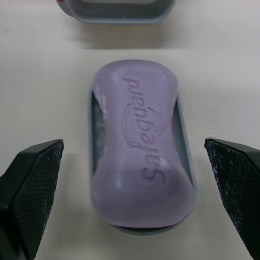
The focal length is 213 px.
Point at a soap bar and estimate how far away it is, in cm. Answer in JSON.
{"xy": [140, 156], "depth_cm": 9.1}
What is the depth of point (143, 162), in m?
0.09
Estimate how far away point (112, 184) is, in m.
0.09
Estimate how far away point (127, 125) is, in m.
0.10
